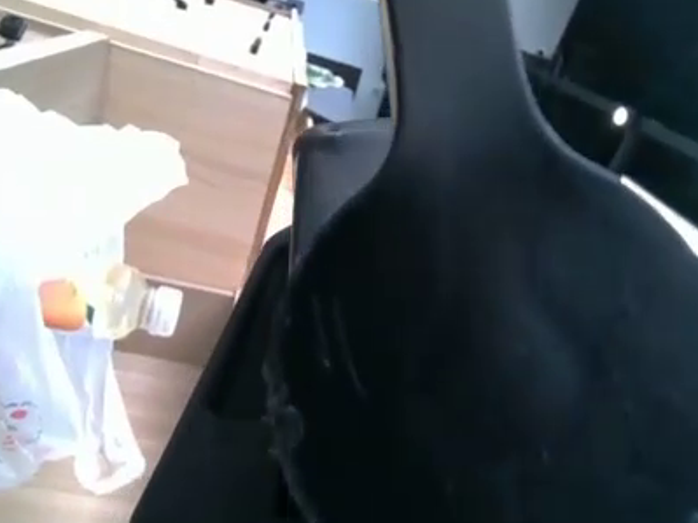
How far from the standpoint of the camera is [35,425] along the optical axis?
0.446 meters

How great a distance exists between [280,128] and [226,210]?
0.149 meters

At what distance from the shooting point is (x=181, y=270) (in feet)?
2.913

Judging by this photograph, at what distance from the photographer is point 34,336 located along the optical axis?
377mm

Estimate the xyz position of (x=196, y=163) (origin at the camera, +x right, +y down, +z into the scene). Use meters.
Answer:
(-0.220, -0.141, 0.826)

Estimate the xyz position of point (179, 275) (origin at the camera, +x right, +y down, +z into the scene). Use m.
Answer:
(-0.265, 0.022, 0.891)

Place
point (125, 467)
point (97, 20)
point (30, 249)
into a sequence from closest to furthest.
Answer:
point (30, 249) < point (125, 467) < point (97, 20)

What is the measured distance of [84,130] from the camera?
0.384 metres

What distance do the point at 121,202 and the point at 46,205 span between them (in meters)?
0.044

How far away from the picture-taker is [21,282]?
1.148 feet

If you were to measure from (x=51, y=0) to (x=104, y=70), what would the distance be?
0.125m

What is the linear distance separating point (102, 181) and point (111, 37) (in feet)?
1.605

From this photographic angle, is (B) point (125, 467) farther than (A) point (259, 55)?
No

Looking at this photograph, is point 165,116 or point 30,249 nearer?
point 30,249

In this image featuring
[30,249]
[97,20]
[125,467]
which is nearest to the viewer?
[30,249]

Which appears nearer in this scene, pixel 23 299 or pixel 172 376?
pixel 23 299

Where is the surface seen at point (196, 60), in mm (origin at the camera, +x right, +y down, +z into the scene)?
(-207, -273, 778)

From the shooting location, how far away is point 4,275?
0.347 m

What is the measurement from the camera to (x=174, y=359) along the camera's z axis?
0.923 m

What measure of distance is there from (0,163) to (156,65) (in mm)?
479

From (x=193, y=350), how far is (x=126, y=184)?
0.594 metres

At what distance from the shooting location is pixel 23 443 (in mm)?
463

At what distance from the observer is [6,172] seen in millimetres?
336
